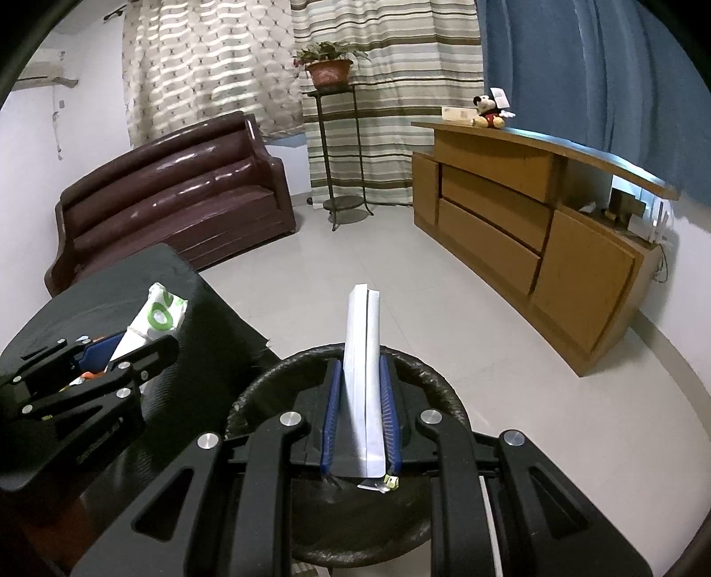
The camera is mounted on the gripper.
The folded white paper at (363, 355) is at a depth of 0.1 m.
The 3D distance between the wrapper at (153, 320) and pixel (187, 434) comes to 0.1 m.
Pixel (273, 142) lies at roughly 1.8 m from the camera.
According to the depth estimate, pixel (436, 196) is 1.3 m from the camera.
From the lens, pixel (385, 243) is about 1.5 m away.
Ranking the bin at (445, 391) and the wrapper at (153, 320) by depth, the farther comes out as the bin.
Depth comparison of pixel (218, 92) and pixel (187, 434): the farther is pixel (218, 92).
